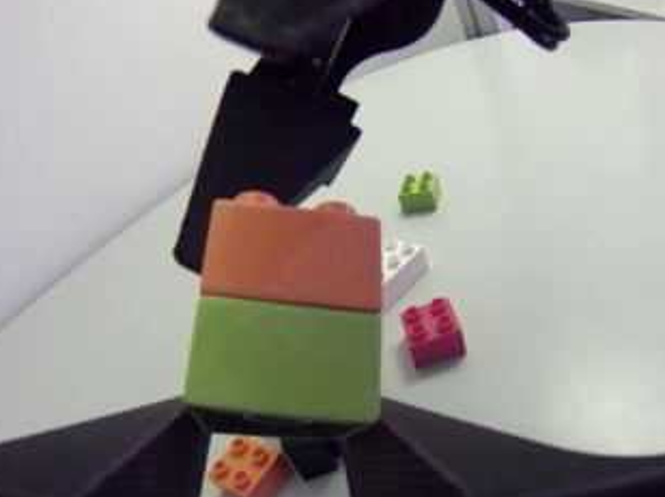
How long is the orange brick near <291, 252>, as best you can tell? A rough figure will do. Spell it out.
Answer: thirty-two millimetres
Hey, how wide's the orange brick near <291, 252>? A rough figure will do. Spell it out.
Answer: eighteen millimetres
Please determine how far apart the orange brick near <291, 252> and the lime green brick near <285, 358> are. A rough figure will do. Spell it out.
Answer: nineteen millimetres
